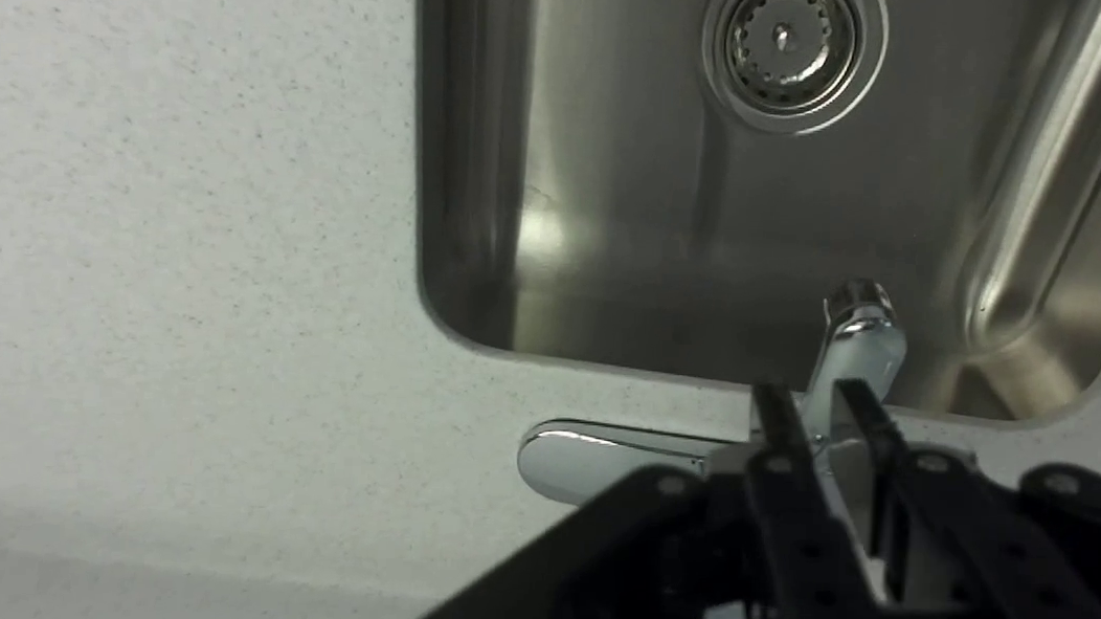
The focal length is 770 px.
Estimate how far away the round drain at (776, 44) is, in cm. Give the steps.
Actual size ~ 11.6 cm
Endpoints: (702, 44), (884, 44)
Size in the image = 884 - 702 = 182 px
Depth = focal length * actual size / size in the image = 770 * 11.6 / 182 = 49.1 cm
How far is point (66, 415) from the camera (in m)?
0.444
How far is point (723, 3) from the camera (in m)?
0.478
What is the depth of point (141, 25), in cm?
33.1
